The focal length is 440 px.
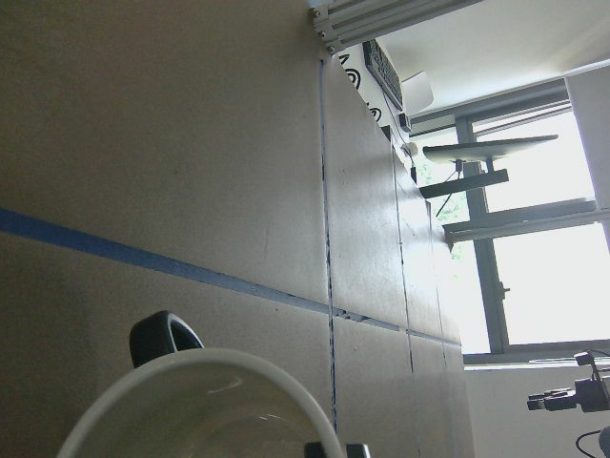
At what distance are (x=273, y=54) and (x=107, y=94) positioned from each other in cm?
25.5

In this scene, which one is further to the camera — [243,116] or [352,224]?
[352,224]

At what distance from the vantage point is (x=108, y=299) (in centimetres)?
23.8

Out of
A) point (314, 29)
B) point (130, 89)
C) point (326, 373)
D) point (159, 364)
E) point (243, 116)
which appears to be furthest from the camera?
point (314, 29)

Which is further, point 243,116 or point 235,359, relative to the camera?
point 243,116

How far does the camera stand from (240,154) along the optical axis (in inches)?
15.16

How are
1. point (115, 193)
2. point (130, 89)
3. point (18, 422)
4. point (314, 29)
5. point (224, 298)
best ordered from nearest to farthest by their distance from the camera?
point (18, 422) < point (115, 193) < point (130, 89) < point (224, 298) < point (314, 29)

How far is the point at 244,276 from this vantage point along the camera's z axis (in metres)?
0.36

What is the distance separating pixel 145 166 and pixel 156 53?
0.09 m

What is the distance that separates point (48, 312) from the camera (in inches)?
8.14

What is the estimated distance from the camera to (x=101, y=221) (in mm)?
241

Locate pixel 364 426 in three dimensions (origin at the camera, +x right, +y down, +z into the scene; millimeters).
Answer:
(75, 246, 558)

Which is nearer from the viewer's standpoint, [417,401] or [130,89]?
[130,89]

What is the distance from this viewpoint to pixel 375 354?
640mm

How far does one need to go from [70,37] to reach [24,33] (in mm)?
27

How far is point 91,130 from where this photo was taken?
0.800ft

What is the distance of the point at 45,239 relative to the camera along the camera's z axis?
210 mm

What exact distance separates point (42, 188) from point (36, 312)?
2.33 inches

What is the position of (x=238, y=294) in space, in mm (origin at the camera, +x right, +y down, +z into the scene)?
(-52, 50, 350)

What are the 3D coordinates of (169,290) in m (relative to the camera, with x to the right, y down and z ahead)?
(-0.086, 0.038, 0.281)

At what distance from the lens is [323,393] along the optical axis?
0.46m

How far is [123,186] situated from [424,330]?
0.84 metres

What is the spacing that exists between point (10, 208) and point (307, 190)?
33.8 cm
